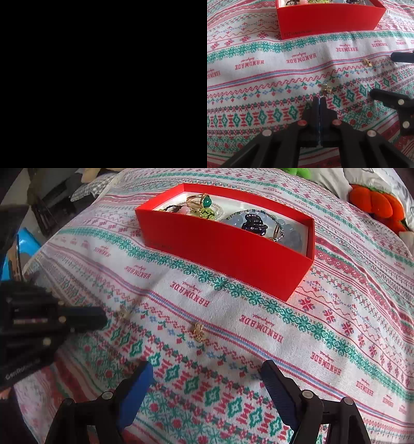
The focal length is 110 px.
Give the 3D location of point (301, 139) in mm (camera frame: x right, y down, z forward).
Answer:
(-7, 39, 71)

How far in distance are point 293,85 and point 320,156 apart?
3.27 inches

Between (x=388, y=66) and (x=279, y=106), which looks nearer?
(x=279, y=106)

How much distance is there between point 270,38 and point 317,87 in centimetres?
9.6

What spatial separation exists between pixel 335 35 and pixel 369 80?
0.085 metres

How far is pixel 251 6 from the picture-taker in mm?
164

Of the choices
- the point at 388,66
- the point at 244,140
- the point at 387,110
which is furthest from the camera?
the point at 388,66

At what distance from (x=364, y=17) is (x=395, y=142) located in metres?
0.190

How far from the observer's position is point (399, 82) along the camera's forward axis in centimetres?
13.3

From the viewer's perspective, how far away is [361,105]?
12.0 centimetres

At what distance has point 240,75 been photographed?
0.120 metres

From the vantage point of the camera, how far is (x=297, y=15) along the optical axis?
11.7cm

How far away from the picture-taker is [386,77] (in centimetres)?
14.1

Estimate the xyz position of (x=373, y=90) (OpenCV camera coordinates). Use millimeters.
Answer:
(77, 10, 123)

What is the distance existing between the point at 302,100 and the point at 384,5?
32.6 cm

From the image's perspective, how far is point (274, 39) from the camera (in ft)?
0.486

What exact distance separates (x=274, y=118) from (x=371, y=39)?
7.39 inches

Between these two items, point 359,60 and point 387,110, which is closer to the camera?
point 387,110

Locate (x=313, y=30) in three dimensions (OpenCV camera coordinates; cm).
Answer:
(0.3, -7.7, 14.8)

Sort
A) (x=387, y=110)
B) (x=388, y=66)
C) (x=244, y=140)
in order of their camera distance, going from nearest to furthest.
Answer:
(x=244, y=140)
(x=387, y=110)
(x=388, y=66)

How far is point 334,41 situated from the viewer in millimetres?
153

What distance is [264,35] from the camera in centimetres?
14.2

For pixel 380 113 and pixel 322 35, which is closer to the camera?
pixel 380 113
